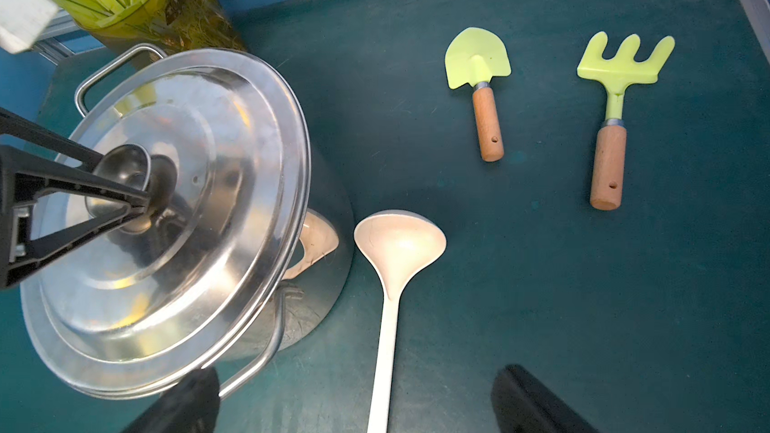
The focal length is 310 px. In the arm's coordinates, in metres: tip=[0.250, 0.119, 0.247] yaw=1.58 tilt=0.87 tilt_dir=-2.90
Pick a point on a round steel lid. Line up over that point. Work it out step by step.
Round steel lid: pixel (142, 305)
Going straight down, the gripper lands at: (414, 360)
Gap right in the image ≈ -0.157 m
Gap up in the image ≈ 0.034 m
Image right, in the arm's axes = (cos(yaw), sin(yaw)) = (cos(1.58), sin(1.58)) = (-0.009, 1.000)
Image up, in the arm's axes = (-sin(yaw), cos(yaw)) = (-1.000, -0.009)
Move = gap right × image right + gap up × image up = -0.157 × (-0.009, 1.000) + 0.034 × (-1.000, -0.009) = (-0.033, -0.157) m
Goal = tip + move = (0.250, 0.119) + (-0.033, -0.157) = (0.217, -0.038) m
Distance to move = √((-0.033)² + (-0.157)²) = 0.160 m
Lined up to begin with (within 0.02 m)? 0.160 ≥ 0.02, so no
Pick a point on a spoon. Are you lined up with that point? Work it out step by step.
Spoon: pixel (399, 240)
Going straight down, the gripper lands at: (414, 360)
Gap right in the image ≈ -0.004 m
Gap up in the image ≈ 0.108 m
Image right, in the arm's axes = (cos(yaw), sin(yaw)) = (cos(1.58), sin(1.58)) = (-0.009, 1.000)
Image up, in the arm's axes = (-sin(yaw), cos(yaw)) = (-1.000, -0.009)
Move = gap right × image right + gap up × image up = -0.004 × (-0.009, 1.000) + 0.108 × (-1.000, -0.009) = (-0.108, -0.005) m
Goal = tip + move = (0.250, 0.119) + (-0.108, -0.005) = (0.142, 0.114) m
Distance to move = √((-0.108)² + (-0.005)²) = 0.108 m
Lined up (within 0.02 m)? 0.108 ≥ 0.02, so no
